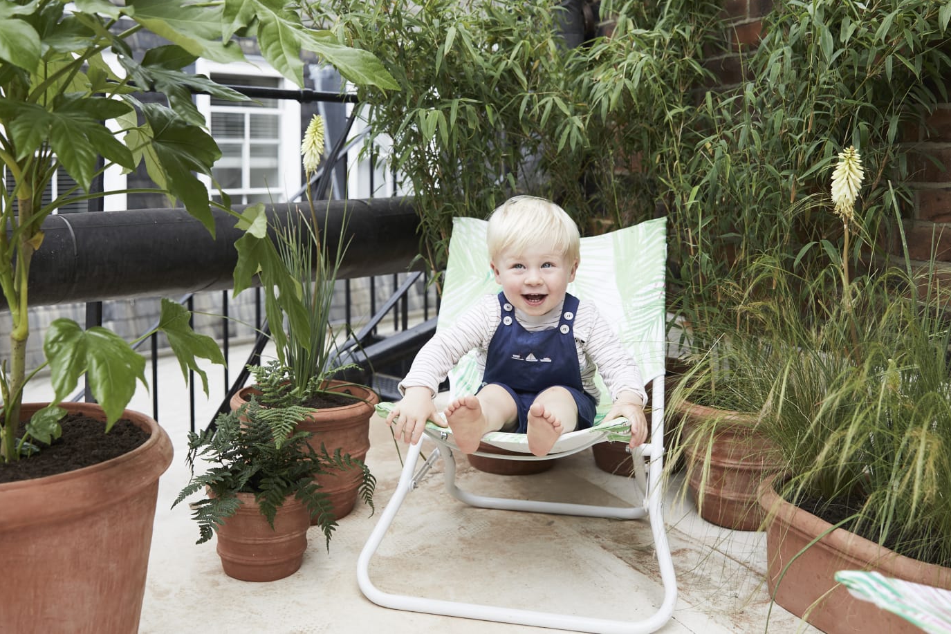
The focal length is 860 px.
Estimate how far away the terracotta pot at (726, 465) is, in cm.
211.3
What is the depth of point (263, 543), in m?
1.876
